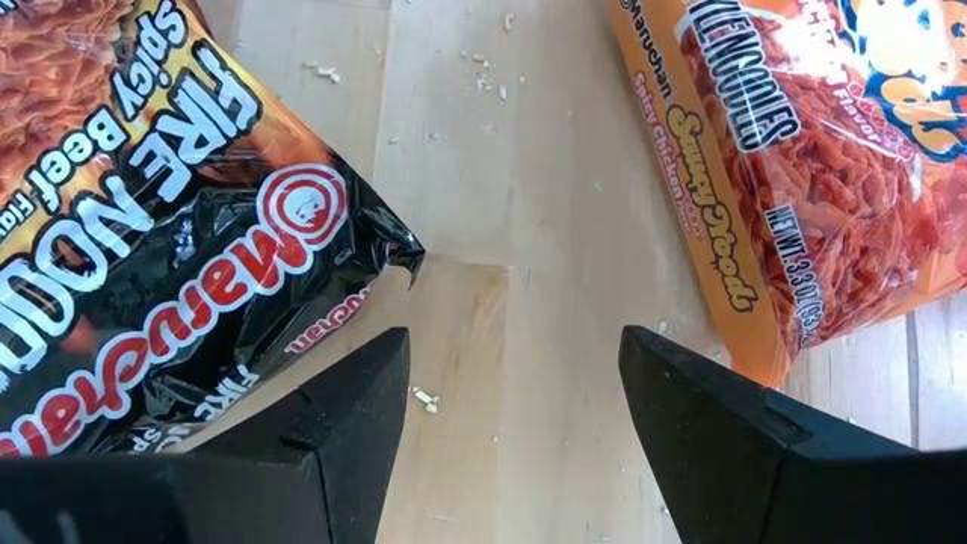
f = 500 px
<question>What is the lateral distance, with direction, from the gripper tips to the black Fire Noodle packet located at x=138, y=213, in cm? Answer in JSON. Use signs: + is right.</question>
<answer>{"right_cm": -9.0}</answer>
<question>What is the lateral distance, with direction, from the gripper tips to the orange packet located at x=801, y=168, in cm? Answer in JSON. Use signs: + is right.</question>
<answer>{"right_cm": 6.8}</answer>
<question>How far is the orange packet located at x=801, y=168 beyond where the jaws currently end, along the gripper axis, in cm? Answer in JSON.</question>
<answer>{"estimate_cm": 2.6}</answer>
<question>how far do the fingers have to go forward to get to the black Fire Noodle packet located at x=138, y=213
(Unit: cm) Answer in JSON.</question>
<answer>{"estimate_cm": 1.6}</answer>
